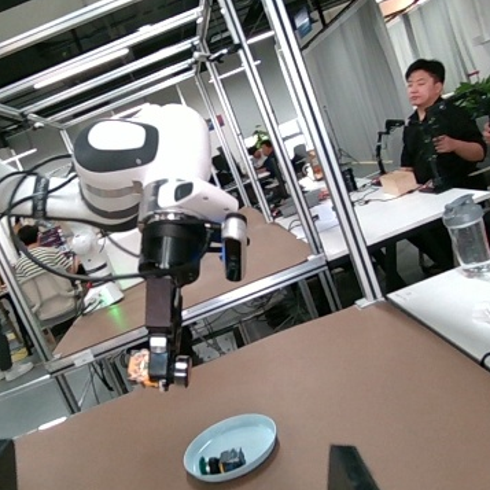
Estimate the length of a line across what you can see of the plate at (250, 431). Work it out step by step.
Physical size ≈ 18.0 cm
Edges: (186, 470), (275, 426)
Size in pixels = √((275 − 186)² + (470 − 426)²) = 99 px
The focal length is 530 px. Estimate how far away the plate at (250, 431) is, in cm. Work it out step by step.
Distance from the camera = focal length × physical size ÷ size in pixels = 530 × 18.0 ÷ 99 = 96.4 cm
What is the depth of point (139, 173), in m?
0.625
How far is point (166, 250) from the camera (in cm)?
59.6
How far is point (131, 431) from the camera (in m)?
1.240
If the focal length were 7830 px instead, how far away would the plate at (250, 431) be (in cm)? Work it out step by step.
Distance from the camera = focal length × physical size ÷ size in pixels = 7830 × 18.0 ÷ 99 = 1423.6 cm
